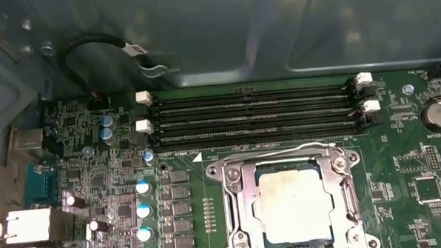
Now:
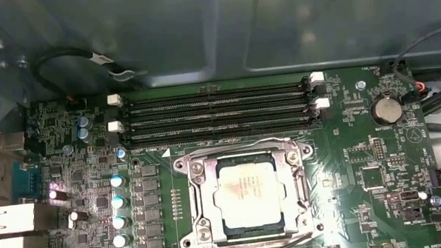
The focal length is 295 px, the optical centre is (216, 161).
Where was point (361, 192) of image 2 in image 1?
[416, 205]
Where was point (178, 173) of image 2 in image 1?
[211, 180]
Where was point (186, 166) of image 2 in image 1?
[221, 173]
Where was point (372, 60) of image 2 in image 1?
[419, 63]
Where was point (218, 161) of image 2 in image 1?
[257, 167]
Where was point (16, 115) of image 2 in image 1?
[34, 113]
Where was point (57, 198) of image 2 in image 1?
[74, 204]
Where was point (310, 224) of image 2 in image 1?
[362, 240]
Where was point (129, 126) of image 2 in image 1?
[158, 127]
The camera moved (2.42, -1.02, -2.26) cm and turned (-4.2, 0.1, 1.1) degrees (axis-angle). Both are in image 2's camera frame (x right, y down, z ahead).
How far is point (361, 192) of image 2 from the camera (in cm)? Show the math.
In image 1: (416, 205)
Lens distortion: small
Corrected for the turn = (416, 205) rotated by (4.2, -0.1, -1.1) degrees = (414, 179)
Parallax in x = 414 - 361 = 53 px
Pixels from centre = 414 - 216 = 198 px
Depth = (focal length · move right - pixels from centre · move ahead) / parallax = (295 · 2.42 - 198 · (-2.26)) / 53 = (713.9 - (-447.48)) / 53 = 1161.38 / 53 = 21.9 cm
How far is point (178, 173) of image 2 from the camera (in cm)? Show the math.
In image 1: (211, 180)
Lens distortion: small
Corrected for the turn = (211, 180) rotated by (4.2, -0.1, -1.1) degrees = (211, 158)
Parallax in x = 211 - 178 = 33 px
Pixels from centre = 211 - 216 = -5 px
Depth = (focal length · move right - pixels from centre · move ahead) / parallax = (295 · 2.42 - (-5) · (-2.26)) / 33 = (713.9 - 11.3) / 33 = 702.6 / 33 = 21.3 cm
